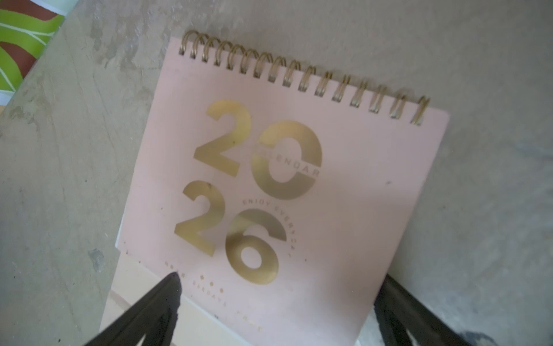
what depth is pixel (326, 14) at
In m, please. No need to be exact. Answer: Looks like 0.11 metres.
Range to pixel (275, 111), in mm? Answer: Maybe 104 millimetres.
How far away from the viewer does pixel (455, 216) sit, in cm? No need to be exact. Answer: Estimated at 9 centimetres.
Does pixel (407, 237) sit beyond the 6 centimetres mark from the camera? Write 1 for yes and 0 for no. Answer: 1
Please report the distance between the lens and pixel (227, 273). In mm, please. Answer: 110 millimetres from the camera.
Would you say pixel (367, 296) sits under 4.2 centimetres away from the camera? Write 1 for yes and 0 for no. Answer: 0
